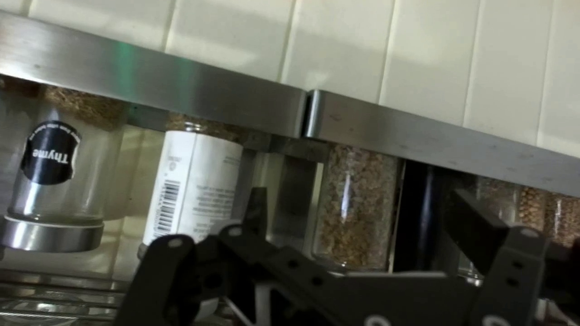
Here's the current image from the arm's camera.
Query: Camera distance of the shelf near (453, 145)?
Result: It's 0.183 metres away.
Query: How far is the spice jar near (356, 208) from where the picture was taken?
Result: 0.172 metres, roughly.
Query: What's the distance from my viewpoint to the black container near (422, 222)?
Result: I'd estimate 0.212 metres.
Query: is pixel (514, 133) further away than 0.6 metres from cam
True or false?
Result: False.
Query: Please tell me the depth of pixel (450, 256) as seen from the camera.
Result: Looks like 0.206 metres.
